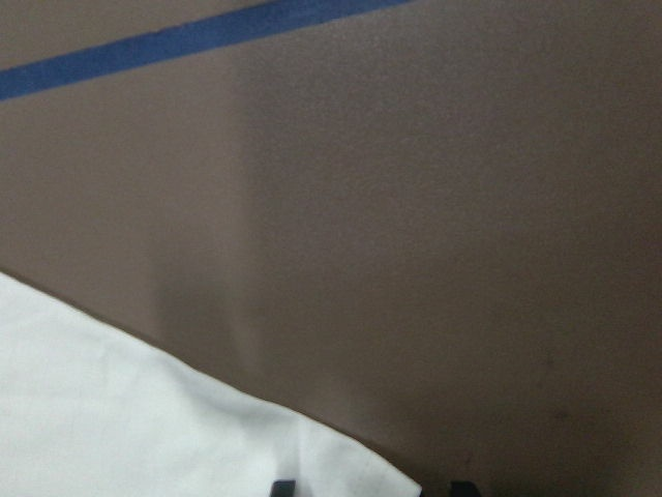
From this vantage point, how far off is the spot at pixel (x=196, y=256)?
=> 16.6 cm from the camera.
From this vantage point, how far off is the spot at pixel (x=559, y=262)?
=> 14.9 cm from the camera.
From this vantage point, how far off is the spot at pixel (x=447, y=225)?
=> 15.4 cm from the camera.
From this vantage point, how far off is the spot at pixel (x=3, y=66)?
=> 16.8 cm from the camera.
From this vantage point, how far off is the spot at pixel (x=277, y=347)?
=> 16.6 cm from the camera.
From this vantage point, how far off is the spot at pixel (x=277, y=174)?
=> 15.9 cm from the camera.
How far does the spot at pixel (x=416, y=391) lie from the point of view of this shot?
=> It's about 16.0 cm away.
